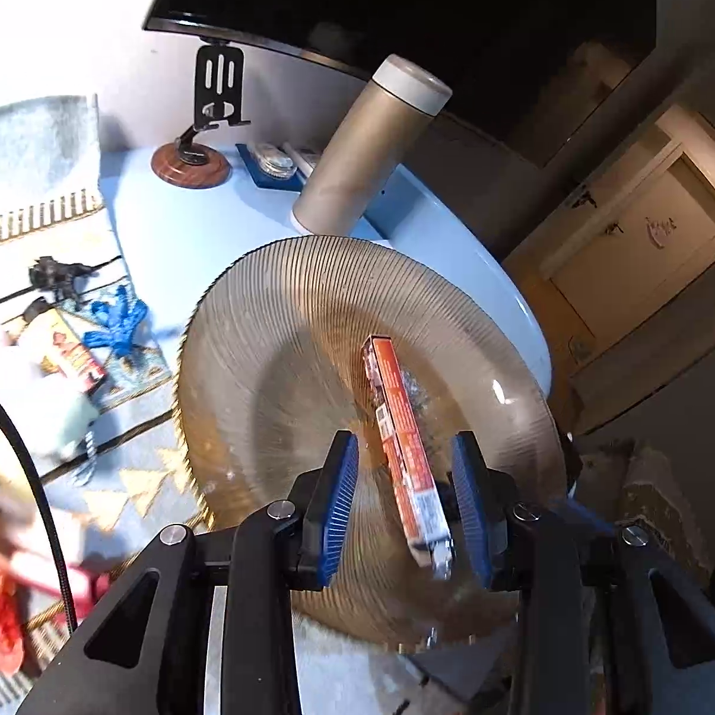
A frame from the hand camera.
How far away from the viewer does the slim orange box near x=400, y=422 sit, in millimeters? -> 250 mm
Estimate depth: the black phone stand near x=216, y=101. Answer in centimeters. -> 26.2 cm
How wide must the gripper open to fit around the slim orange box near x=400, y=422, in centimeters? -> 2.7 cm
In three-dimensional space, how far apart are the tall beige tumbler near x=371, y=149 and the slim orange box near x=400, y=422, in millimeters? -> 235 mm
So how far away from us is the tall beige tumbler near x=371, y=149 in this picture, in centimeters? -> 29.3 cm
